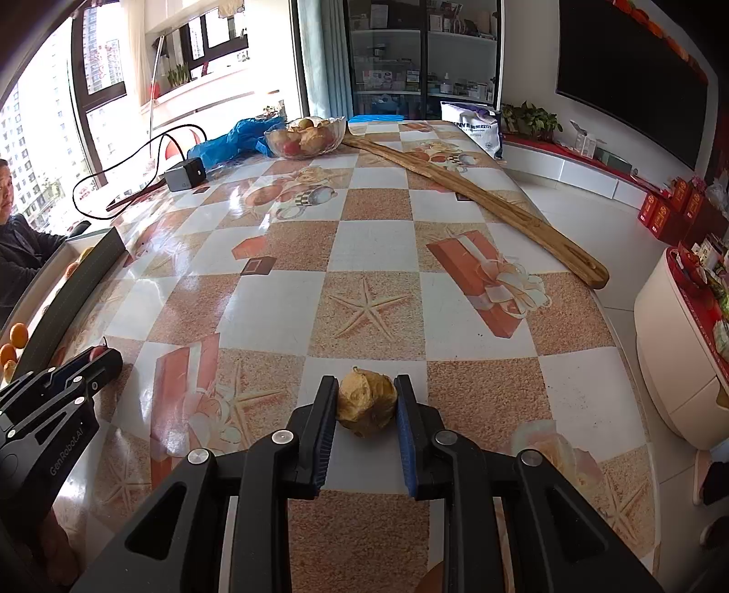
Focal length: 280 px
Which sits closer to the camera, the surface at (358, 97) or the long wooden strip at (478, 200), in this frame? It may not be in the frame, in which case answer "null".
The long wooden strip at (478, 200).
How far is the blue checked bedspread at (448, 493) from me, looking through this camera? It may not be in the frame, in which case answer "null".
null
